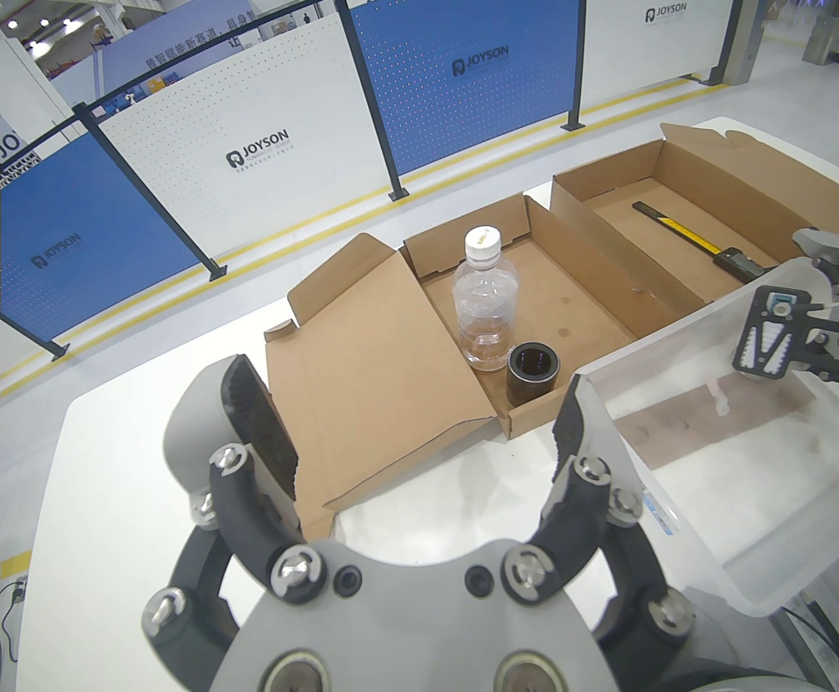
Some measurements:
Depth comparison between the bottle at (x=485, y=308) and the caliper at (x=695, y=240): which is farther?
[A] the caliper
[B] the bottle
A
